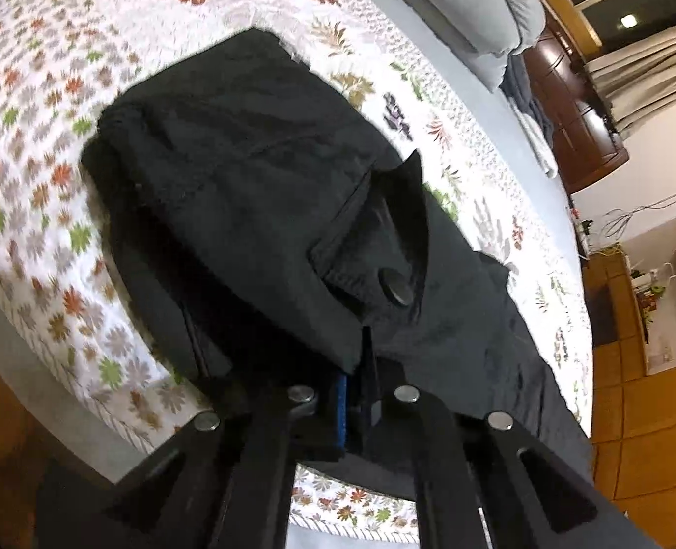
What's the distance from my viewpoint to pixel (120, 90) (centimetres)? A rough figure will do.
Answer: approx. 12 centimetres
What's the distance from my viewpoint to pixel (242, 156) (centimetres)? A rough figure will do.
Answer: approx. 12 centimetres
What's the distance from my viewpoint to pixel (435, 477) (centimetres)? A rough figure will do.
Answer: approx. 4 centimetres
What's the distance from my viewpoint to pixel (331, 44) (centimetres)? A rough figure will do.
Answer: approx. 30 centimetres
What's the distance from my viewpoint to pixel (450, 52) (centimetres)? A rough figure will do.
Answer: approx. 76 centimetres
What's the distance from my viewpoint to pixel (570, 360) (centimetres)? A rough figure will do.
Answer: approx. 54 centimetres
